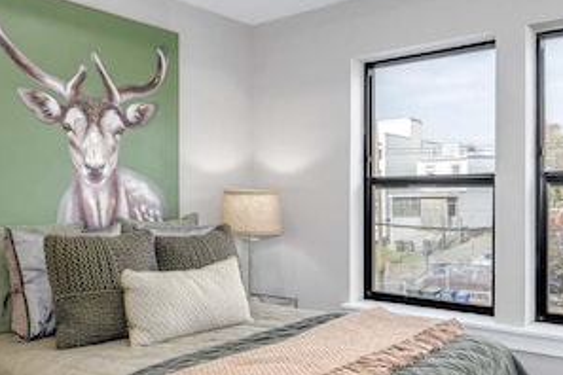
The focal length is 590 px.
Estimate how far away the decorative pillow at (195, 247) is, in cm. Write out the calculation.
Endpoints: (155, 255), (235, 242)
Real size ≈ 36.6 cm
Size in pixels = √((235 - 155)² + (255 - 242)²) = 81 px
Distance = focal length × real size / size in pixels = 590 × 36.6 / 81 = 266.6 cm
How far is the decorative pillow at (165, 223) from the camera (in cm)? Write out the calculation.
Endpoints: (121, 228), (198, 222)
Real size ≈ 38.7 cm
Size in pixels = √((198 - 121)² + (228 - 222)²) = 77 px
Distance = focal length × real size / size in pixels = 590 × 38.7 / 77 = 296.5 cm
